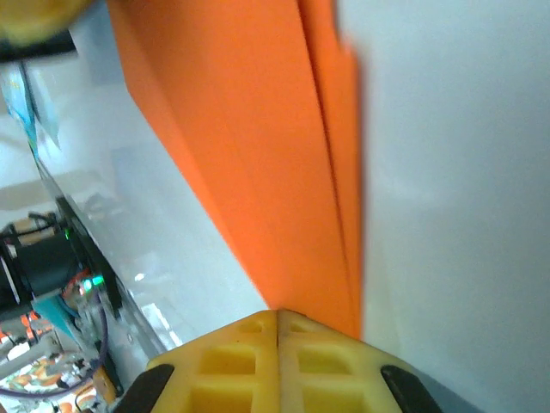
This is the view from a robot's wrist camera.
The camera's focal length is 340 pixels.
**Question:** Along the viewing direction, how far away is point x=515, y=21? Report lengths in centimeters. Round it.
**Answer:** 4 centimetres.

**Question:** How far away from the viewer does point x=19, y=79 sit? Report lengths in centimeters. Round it.
**Answer:** 34 centimetres.

**Question:** So which is further, point x=88, y=161 or point x=202, y=400?
**Answer:** Point x=88, y=161.

**Question:** I'm wondering how far point x=515, y=21 is from point x=143, y=396. Report lengths in centimeters. Round it.
**Answer:** 7 centimetres.

